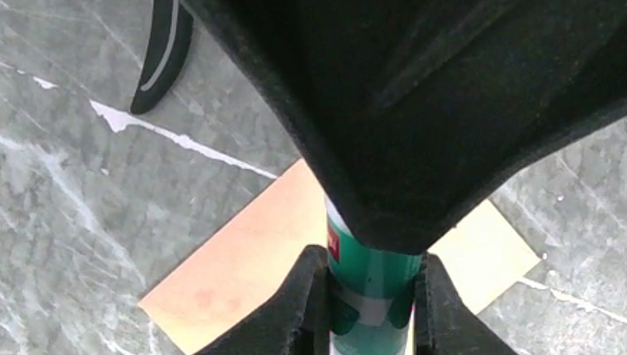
Estimate depth: the spot at pixel (x=93, y=218). Round it.
Answer: 32 centimetres
Which is more close to camera, the spot at pixel (x=161, y=52) or the spot at pixel (x=294, y=338)?
Answer: The spot at pixel (x=294, y=338)
At what distance from the camera does the spot at pixel (x=554, y=122) appear? Round it.
Answer: 7 centimetres
